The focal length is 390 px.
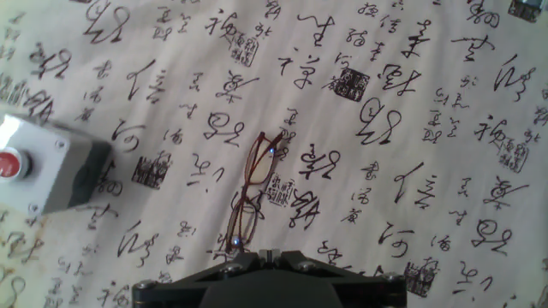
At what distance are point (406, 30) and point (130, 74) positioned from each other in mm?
287

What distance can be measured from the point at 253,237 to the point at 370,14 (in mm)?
259

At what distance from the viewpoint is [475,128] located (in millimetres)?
396

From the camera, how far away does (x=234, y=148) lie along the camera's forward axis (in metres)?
0.40

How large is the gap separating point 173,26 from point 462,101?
12.06 inches

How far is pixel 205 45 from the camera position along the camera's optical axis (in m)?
0.40

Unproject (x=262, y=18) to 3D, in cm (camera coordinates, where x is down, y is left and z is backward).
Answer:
(-13.6, 1.5, -39.9)

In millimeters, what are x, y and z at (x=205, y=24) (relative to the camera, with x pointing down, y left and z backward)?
(-129, 74, -398)

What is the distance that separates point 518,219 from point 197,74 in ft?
1.18

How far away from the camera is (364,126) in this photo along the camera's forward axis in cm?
39.8

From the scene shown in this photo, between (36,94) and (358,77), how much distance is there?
0.33 m

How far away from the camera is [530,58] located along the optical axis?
15.56 inches

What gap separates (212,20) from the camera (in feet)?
1.30

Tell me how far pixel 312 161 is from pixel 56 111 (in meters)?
0.27

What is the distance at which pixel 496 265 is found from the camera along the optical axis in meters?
0.40

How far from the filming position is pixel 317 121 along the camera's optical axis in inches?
15.71

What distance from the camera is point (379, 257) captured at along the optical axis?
0.40 m

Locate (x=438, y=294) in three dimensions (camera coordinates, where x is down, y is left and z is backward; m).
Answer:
(0.147, -0.165, -0.395)
